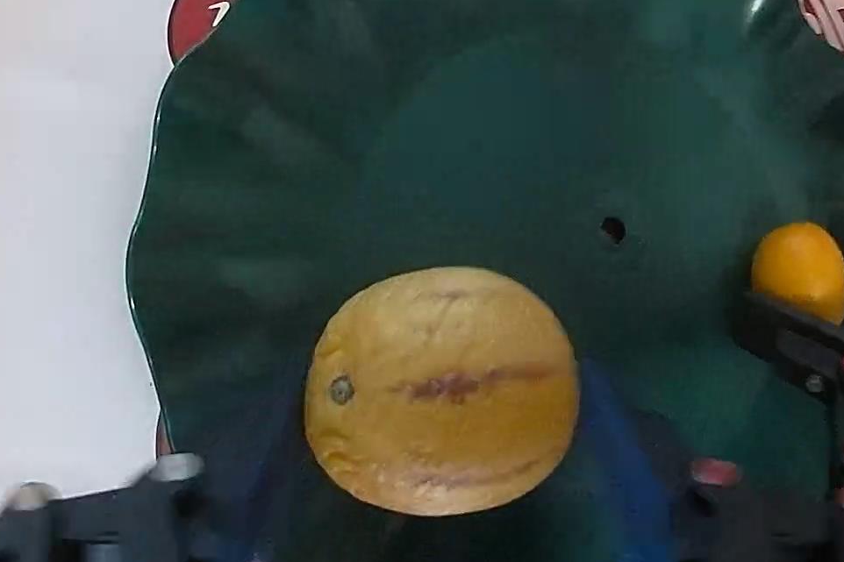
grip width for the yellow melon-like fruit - 0.05 m
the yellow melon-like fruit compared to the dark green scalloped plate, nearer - the yellow melon-like fruit
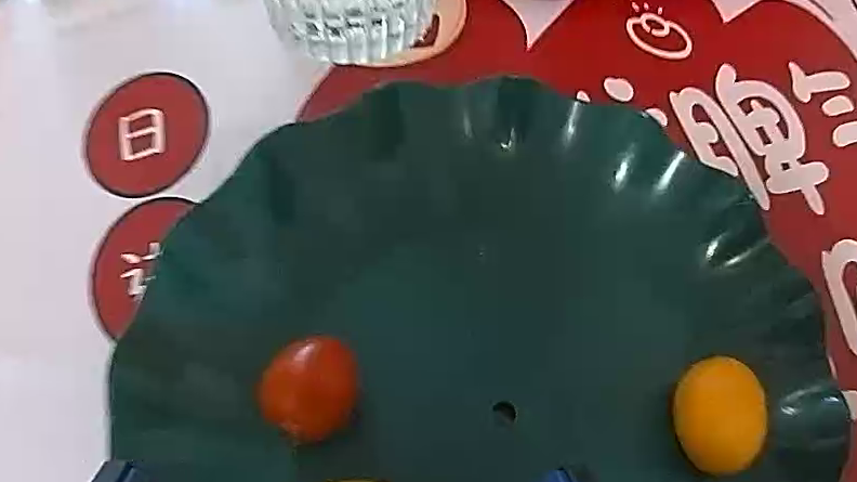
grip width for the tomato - 0.03 m
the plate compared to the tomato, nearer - the tomato
